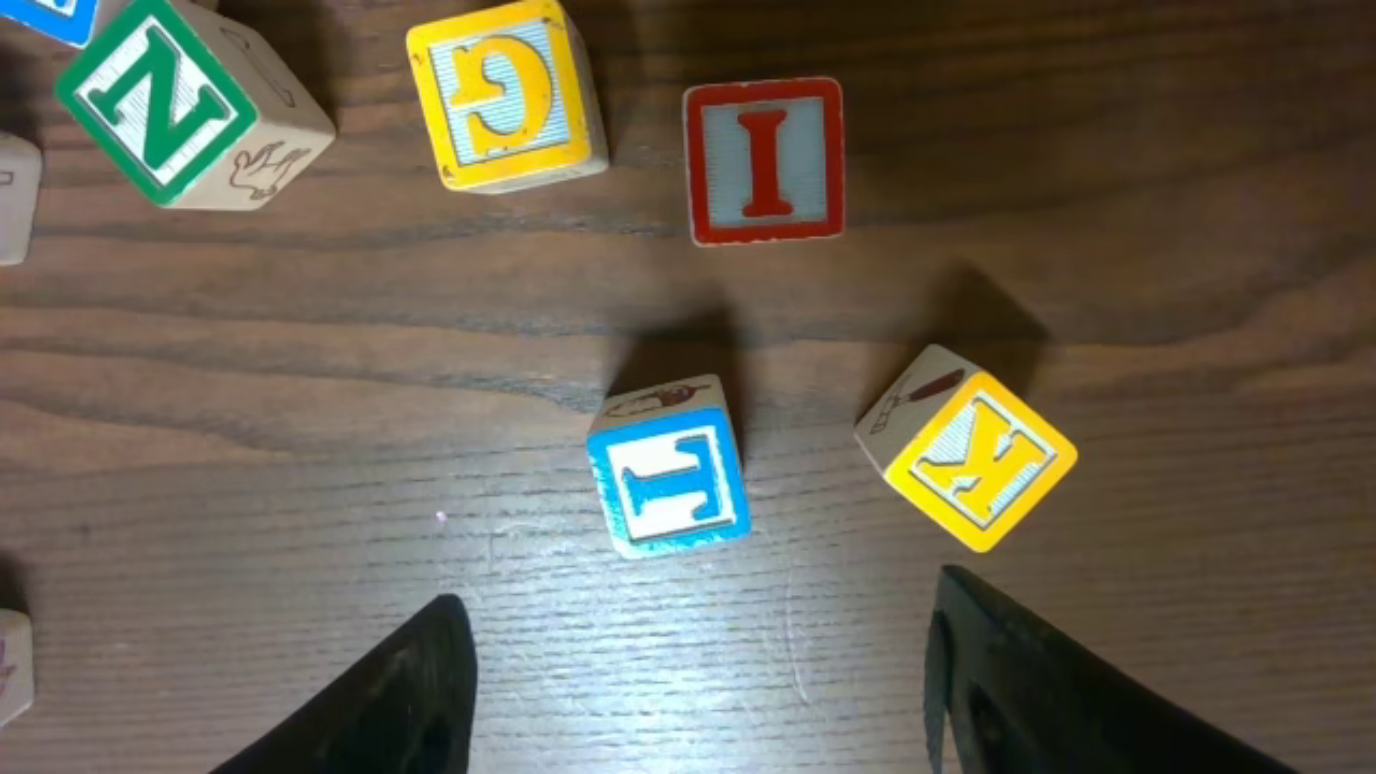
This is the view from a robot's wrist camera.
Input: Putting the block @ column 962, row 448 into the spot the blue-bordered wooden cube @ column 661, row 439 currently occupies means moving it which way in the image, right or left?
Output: left
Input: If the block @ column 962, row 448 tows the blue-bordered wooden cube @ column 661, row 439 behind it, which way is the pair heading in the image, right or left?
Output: right
